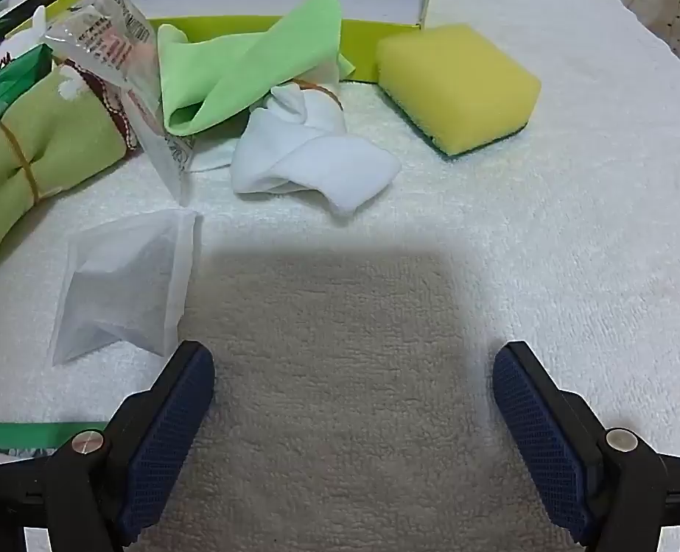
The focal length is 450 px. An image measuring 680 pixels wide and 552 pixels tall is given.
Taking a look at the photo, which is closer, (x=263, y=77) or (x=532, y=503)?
(x=532, y=503)

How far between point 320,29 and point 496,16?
21.0 centimetres

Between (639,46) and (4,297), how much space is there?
1.412 ft

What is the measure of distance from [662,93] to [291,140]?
0.249m

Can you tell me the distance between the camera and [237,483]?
0.101 meters

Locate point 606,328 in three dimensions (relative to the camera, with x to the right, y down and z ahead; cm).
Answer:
(8.3, 1.8, 12.4)

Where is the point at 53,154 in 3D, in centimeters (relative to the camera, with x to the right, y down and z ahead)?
(-11.1, -4.4, 14.4)

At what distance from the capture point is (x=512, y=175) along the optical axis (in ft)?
0.549

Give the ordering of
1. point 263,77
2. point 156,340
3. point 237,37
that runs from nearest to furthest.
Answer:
point 156,340 → point 263,77 → point 237,37

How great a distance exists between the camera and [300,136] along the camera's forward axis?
0.142 metres

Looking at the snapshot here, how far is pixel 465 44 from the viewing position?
171 millimetres

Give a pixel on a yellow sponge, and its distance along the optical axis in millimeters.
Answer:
[457,88], 158 millimeters

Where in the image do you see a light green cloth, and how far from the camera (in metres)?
[243,70], 0.151 metres

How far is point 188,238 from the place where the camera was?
149mm

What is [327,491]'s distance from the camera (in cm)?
10.0

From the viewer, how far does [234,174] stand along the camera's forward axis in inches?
5.98

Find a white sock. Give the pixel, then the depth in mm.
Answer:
(309,158), 136 mm

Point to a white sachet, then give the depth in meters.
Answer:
[125, 283], 0.137 meters

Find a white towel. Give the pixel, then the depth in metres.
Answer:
(611, 254), 0.142 metres

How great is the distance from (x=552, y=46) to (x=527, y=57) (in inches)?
1.41

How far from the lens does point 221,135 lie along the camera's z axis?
17.7cm
